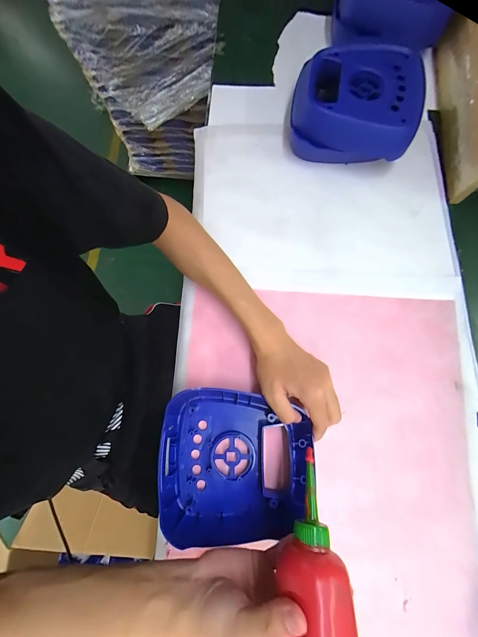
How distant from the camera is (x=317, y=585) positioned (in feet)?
0.601

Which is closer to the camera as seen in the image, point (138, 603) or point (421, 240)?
point (138, 603)

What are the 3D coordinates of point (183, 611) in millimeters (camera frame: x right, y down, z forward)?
(-49, 259, 211)

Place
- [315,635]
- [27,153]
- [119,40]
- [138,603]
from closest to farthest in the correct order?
[315,635] → [27,153] → [138,603] → [119,40]

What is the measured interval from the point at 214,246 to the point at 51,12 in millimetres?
918

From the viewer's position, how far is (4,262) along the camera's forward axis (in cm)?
20.6

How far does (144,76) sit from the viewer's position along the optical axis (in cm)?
75.8

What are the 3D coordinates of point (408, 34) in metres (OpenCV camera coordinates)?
(0.375, -0.630, 0.560)

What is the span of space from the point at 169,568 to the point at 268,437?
0.163 meters

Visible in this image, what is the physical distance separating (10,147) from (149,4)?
0.782 metres

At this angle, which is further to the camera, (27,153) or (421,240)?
(421,240)

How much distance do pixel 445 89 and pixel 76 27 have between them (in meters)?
0.935

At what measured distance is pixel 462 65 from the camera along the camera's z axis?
16.50 inches

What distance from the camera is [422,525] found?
293mm

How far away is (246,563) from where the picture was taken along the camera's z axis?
249 mm

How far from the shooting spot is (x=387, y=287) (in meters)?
0.367

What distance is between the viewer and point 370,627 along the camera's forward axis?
0.290 m

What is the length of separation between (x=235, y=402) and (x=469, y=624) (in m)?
0.357

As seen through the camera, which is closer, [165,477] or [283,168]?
[165,477]

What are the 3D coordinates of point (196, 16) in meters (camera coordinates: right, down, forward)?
(-0.115, -0.799, 0.659)

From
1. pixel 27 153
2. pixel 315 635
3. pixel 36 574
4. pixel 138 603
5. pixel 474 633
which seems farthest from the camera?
pixel 474 633

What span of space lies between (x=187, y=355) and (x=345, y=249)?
11.22 inches

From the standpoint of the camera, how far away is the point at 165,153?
1096 mm
